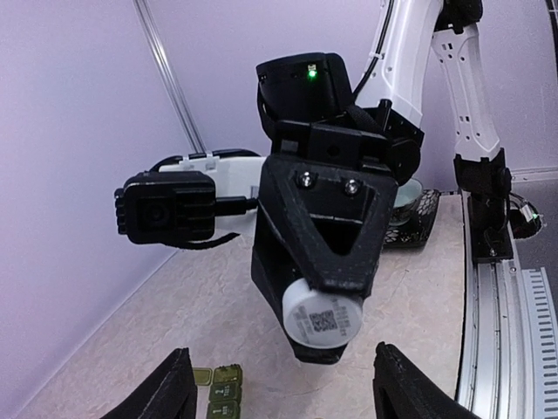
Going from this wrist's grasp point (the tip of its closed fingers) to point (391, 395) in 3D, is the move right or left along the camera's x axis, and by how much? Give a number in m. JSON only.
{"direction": "right", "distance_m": 0.032}

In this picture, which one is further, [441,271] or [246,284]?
[246,284]

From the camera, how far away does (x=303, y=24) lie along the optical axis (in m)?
0.631

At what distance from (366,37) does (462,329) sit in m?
0.592

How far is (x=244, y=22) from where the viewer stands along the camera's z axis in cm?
68.5

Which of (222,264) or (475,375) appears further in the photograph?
(222,264)

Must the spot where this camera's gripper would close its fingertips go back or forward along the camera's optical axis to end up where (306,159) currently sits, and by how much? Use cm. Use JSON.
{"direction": "forward", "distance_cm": 6.0}

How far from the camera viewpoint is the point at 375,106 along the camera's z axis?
0.254 metres

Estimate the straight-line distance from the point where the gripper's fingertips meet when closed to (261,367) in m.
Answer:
0.344

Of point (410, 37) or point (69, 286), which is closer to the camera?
point (410, 37)

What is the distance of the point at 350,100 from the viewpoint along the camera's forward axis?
230mm

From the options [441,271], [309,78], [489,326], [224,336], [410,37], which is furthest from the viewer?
[224,336]

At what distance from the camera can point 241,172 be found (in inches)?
6.94

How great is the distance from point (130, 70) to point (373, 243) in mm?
899

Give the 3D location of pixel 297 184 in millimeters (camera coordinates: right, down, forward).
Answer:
(8, -11, 135)

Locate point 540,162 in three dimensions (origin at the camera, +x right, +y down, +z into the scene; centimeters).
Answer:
(59.7, -10.9, 52.4)

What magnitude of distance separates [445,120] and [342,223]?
0.602 m

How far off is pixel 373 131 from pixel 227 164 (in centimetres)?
11.1

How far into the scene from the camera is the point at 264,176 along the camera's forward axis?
0.139m

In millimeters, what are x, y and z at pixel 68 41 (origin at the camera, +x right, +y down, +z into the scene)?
(-548, -437, 582)

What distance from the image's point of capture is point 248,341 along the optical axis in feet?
1.466

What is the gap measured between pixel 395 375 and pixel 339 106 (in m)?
0.193

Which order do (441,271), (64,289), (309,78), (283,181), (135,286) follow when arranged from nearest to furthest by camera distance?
1. (283,181)
2. (309,78)
3. (441,271)
4. (64,289)
5. (135,286)

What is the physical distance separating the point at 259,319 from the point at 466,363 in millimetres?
322

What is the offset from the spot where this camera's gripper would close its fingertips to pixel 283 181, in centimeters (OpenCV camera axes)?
(0.0, -6.3, 3.5)

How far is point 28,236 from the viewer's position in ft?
1.689

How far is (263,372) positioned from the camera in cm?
38.3
